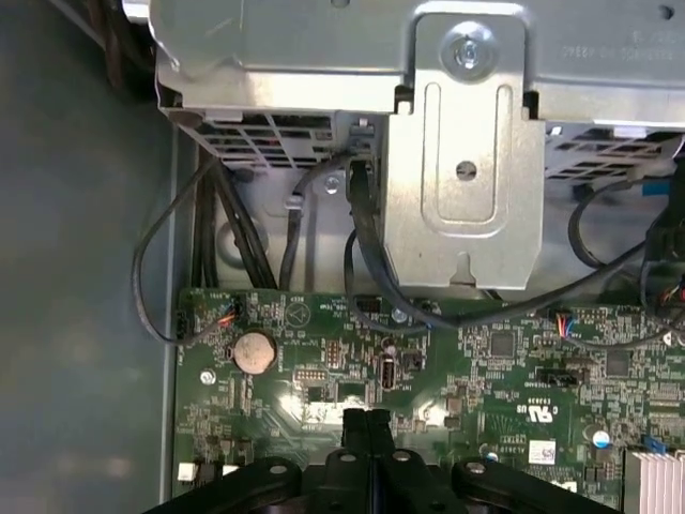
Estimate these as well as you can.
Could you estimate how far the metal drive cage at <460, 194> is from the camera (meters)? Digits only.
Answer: 0.129
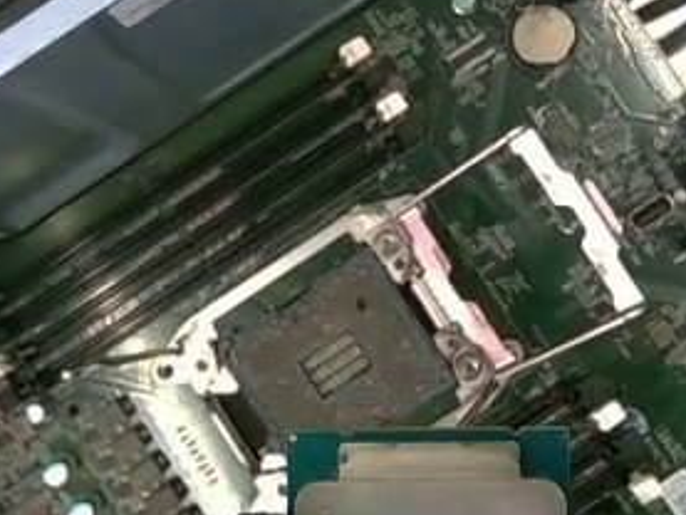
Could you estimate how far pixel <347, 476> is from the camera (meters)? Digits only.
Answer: 0.158
